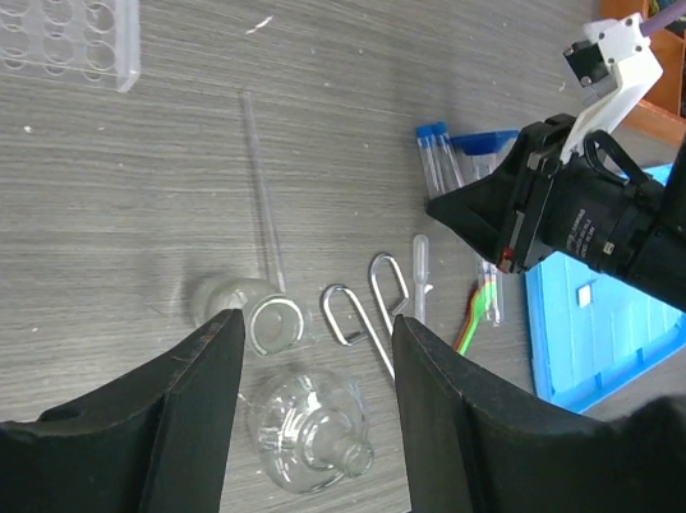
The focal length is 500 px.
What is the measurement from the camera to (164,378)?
0.091 meters

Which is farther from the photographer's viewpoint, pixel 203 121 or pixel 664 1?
pixel 664 1

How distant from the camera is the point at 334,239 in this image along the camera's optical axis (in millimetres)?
372

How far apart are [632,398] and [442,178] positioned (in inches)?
16.78

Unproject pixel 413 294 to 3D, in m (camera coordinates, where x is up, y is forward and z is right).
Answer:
(-0.031, 0.418, 0.058)

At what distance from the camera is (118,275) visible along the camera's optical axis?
0.941ft

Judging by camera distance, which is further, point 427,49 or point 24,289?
point 427,49

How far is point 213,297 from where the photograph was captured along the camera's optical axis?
11.67 inches

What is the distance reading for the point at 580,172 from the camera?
0.312m

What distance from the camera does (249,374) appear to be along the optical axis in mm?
336

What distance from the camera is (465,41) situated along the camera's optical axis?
444mm

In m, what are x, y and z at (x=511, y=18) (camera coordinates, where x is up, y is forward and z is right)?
(0.225, 0.479, 0.159)

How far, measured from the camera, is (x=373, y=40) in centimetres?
38.6

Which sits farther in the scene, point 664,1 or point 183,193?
point 664,1

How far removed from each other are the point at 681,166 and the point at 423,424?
0.215 m

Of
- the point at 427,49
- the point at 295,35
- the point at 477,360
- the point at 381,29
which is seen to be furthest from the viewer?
the point at 477,360

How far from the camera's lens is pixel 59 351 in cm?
27.0

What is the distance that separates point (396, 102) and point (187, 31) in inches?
6.68

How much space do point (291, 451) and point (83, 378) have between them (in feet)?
0.421

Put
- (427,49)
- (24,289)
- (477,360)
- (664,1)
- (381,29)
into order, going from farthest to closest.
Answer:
(664,1) → (477,360) → (427,49) → (381,29) → (24,289)

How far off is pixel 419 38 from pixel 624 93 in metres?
0.188

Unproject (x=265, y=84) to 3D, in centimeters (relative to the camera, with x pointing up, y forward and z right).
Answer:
(11.6, 33.7, -5.3)

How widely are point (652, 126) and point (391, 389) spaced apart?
17.94 inches
